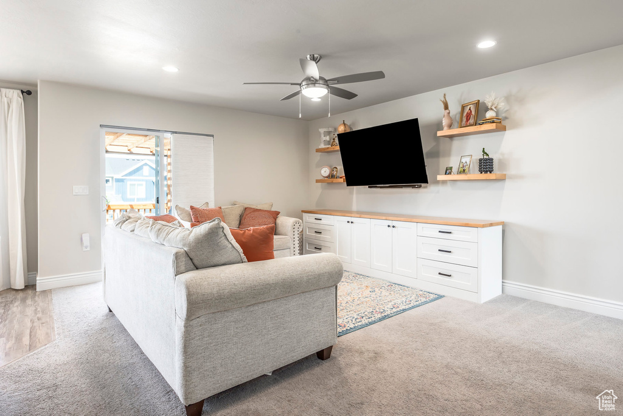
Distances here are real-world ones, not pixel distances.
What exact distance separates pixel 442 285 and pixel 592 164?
5.92 feet

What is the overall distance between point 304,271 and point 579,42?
121 inches

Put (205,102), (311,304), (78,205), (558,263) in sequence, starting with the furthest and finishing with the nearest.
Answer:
(205,102), (78,205), (558,263), (311,304)

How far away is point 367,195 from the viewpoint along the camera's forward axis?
5.34m

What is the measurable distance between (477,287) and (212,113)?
427cm

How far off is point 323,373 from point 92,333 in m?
1.93

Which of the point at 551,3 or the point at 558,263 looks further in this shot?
the point at 558,263

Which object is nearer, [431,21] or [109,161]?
[431,21]

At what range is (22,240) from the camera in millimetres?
4074

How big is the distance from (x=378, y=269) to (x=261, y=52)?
2.86 metres

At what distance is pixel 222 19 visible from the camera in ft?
8.22

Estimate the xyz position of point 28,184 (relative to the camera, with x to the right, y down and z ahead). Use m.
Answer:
(-3.50, -0.29, 4.22)

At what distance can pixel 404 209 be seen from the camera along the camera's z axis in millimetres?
4805

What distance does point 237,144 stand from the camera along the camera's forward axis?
545 cm

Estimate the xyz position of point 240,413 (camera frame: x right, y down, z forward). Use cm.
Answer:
(-36, 104, 172)

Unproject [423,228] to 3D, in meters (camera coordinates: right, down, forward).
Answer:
(1.26, 0.23, 3.86)

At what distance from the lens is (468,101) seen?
4.02m

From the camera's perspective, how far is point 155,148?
4797 mm

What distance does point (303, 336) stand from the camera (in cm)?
207

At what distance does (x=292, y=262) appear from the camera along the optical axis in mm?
2002

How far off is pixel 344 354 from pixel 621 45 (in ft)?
11.6

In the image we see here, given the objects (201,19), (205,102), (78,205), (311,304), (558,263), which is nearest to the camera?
(311,304)
